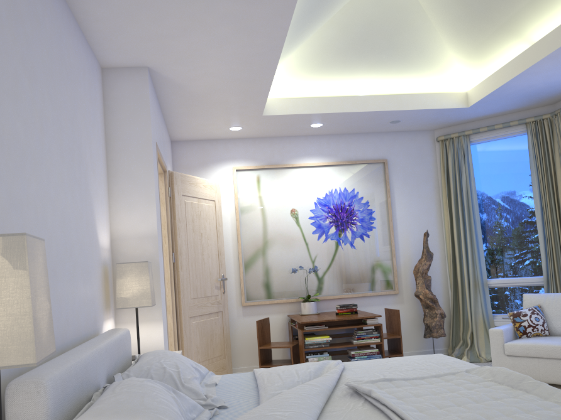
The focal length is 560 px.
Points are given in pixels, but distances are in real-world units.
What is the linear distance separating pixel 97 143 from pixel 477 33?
3245 millimetres

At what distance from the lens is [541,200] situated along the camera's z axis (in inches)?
218

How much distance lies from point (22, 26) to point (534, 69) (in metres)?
3.79

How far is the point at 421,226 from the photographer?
240 inches

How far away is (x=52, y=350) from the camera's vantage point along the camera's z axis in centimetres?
127

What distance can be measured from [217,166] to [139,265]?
271 cm

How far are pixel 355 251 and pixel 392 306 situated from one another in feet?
2.37

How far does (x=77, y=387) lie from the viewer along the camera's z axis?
1831mm

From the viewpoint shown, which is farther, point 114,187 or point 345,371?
point 114,187

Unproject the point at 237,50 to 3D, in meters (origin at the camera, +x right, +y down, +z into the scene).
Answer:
(-0.28, -1.03, 3.64)

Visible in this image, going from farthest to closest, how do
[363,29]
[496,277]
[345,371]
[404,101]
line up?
[496,277] > [404,101] > [363,29] > [345,371]

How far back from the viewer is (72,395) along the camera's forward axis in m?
1.76

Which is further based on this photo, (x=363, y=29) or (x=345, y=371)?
(x=363, y=29)

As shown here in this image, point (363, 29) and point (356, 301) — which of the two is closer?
point (363, 29)

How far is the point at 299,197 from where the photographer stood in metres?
5.95

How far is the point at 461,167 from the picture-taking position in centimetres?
596

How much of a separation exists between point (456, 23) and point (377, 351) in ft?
9.53

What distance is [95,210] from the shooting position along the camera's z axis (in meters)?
3.21

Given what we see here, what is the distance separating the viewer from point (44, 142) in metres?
2.29

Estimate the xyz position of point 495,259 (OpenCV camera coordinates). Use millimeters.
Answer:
(2261, 523, 5837)

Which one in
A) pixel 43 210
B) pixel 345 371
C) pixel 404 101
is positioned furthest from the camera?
pixel 404 101

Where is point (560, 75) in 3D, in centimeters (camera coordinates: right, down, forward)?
(229, -110, 463)

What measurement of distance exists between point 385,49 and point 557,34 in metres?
1.47
